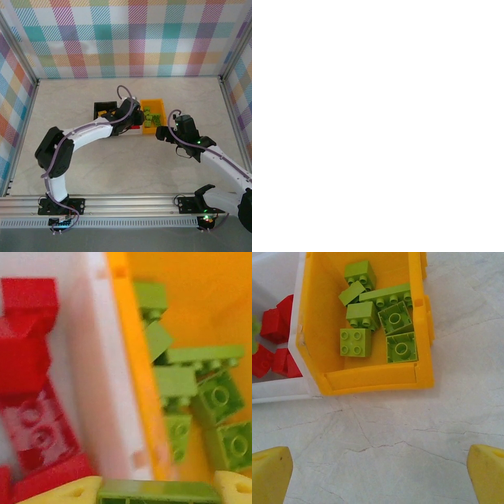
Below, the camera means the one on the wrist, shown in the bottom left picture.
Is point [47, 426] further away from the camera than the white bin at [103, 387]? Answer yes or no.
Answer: yes
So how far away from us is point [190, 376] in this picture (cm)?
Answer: 20.6 cm
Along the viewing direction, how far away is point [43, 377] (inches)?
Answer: 7.1 in
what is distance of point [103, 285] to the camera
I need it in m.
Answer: 0.153 m
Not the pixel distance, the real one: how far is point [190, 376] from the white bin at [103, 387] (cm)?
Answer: 7.4 cm
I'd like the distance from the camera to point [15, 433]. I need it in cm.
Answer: 18.3 cm
